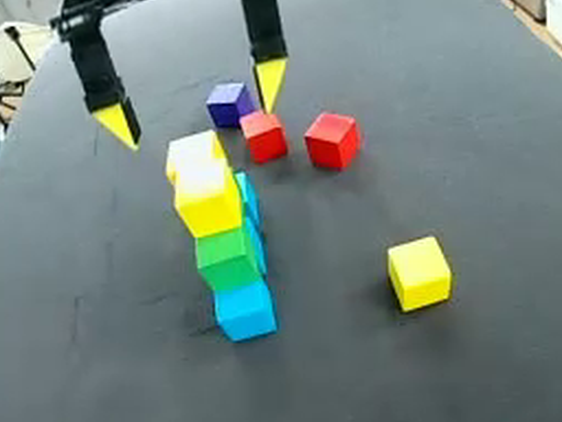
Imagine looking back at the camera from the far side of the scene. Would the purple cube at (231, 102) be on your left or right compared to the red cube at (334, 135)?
right
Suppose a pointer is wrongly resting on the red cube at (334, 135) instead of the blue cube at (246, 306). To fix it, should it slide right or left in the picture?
left
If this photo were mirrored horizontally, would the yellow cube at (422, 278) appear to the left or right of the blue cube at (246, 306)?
left
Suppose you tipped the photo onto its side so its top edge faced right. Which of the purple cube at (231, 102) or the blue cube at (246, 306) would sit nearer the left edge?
the blue cube
